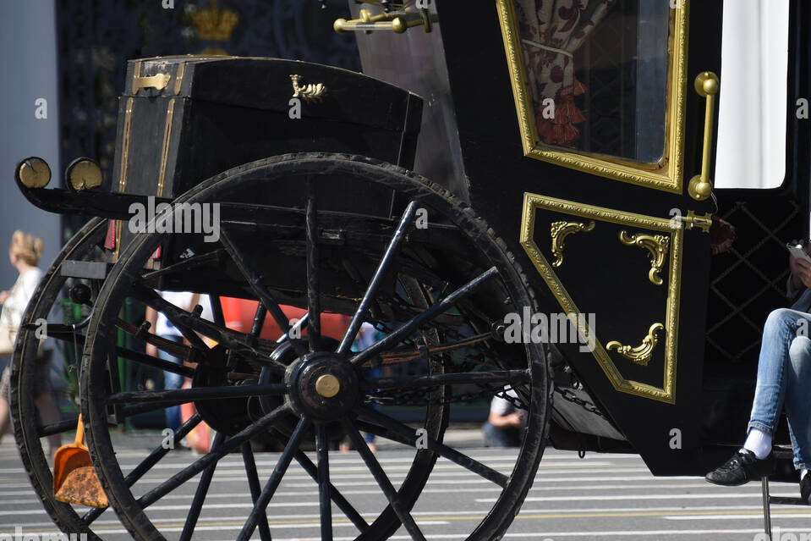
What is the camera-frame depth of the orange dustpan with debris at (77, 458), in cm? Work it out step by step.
Edges: (79, 414), (108, 505)
True size parallel to the image plane ≈ 34.4 cm
Size in pixels = √((108 - 79)² + (505 - 414)²) = 96 px
Focal length ≈ 3070 px
Depth = focal length × true size / size in pixels = 3070 × 34.4 / 96 = 1100.1 cm
